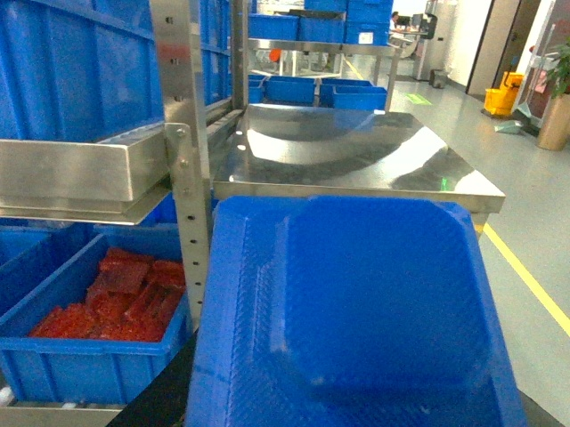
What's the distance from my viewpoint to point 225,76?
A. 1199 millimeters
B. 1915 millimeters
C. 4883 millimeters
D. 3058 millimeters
A. 1199 millimeters
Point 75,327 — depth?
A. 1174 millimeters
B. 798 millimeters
B. 798 millimeters
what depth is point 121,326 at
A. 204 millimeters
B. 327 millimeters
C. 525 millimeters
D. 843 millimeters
D. 843 millimeters
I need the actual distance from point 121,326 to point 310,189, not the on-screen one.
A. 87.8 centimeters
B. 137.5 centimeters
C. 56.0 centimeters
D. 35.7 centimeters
C. 56.0 centimeters
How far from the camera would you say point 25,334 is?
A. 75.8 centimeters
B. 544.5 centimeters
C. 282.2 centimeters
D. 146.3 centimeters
A. 75.8 centimeters
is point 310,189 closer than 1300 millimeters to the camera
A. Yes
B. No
A. Yes
